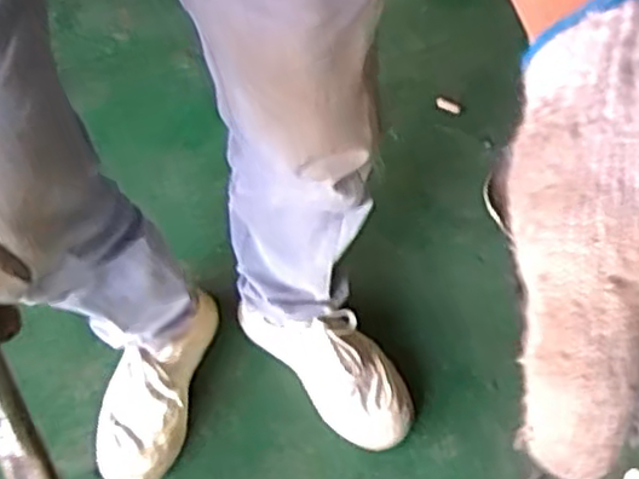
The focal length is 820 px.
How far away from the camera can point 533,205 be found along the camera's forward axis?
8.44 inches

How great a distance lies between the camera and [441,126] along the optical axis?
4.103ft

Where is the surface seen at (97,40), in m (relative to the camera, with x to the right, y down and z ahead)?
(-0.367, -0.328, 1.355)

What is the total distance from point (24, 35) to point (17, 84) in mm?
35

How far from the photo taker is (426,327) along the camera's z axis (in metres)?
1.09

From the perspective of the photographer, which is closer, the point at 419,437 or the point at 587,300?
the point at 587,300

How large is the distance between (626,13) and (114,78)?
3.987 ft

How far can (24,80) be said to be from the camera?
0.59 meters

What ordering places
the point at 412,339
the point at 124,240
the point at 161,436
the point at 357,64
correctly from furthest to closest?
1. the point at 412,339
2. the point at 161,436
3. the point at 124,240
4. the point at 357,64

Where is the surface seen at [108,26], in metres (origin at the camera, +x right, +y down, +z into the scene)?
(-0.353, -0.356, 1.370)

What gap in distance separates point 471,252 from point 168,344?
44.1 centimetres

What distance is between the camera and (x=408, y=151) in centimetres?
120.5

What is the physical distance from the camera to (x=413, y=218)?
116.2 cm

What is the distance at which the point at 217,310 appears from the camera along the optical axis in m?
1.08

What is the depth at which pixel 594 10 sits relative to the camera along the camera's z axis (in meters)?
0.23

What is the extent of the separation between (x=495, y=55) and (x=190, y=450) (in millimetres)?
783

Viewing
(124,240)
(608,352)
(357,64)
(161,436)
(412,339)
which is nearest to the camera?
(608,352)

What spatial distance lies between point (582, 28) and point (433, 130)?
1.01 metres

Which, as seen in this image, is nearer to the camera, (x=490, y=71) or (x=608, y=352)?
(x=608, y=352)

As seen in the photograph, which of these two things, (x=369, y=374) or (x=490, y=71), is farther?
(x=490, y=71)

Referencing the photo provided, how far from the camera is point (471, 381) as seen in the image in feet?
3.39

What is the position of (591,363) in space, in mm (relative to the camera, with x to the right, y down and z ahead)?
(66, 30, 203)

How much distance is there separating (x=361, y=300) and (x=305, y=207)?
0.34 metres
